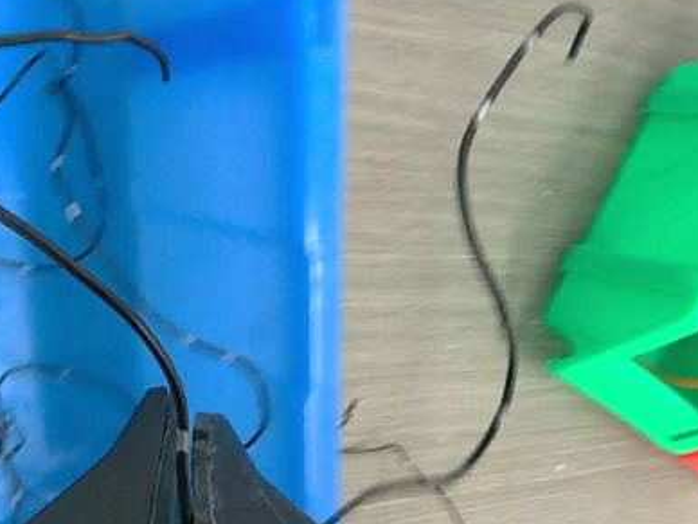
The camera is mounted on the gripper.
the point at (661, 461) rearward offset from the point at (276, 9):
12.3 inches
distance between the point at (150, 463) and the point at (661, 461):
18.2 inches
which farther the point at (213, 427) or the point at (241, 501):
the point at (213, 427)
